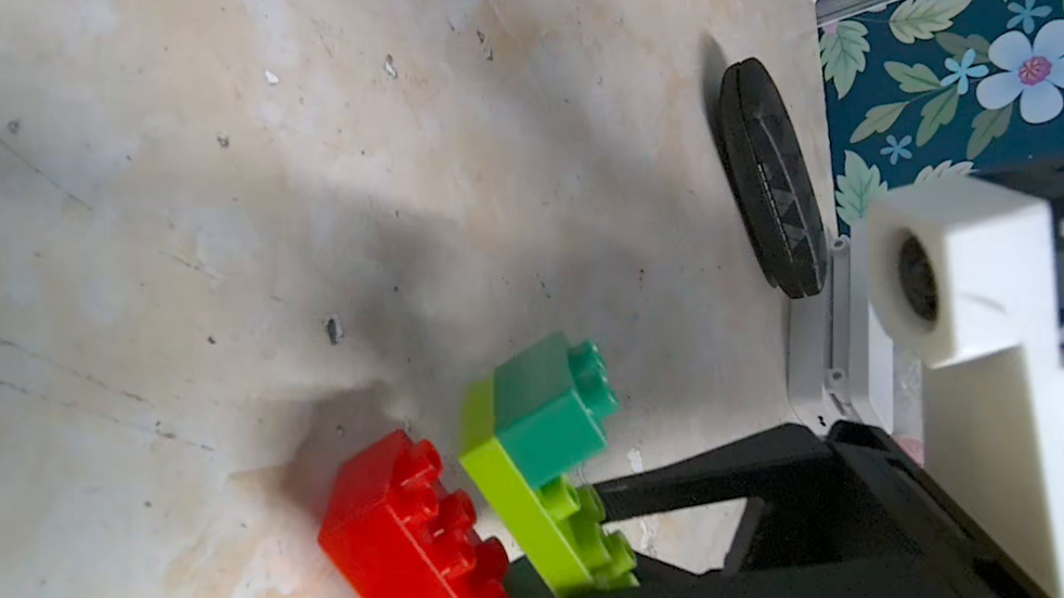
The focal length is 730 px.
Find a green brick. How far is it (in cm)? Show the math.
Position in the image: (554, 400)
Endpoints: (499, 440), (606, 375)
Size in pixels = sqrt((606 - 499)^2 + (440 - 375)^2) = 125 px
Actual size: about 2.6 cm
Distance from the camera = focal length * actual size / size in pixels = 730 * 2.6 / 125 = 15.2 cm
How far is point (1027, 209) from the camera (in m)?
0.122
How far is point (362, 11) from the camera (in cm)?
21.7
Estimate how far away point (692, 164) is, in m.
0.420
